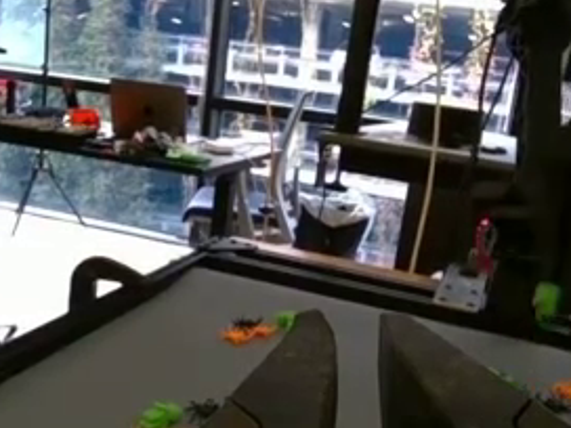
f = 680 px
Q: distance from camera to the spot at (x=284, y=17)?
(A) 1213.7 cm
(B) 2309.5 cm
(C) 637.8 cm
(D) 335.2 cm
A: (D)
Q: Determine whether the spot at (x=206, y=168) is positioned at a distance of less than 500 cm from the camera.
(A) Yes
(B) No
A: (A)
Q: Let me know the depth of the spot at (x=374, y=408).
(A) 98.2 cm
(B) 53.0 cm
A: (B)
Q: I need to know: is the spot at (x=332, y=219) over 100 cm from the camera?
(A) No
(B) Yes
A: (B)
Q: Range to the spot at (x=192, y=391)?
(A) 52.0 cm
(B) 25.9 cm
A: (A)
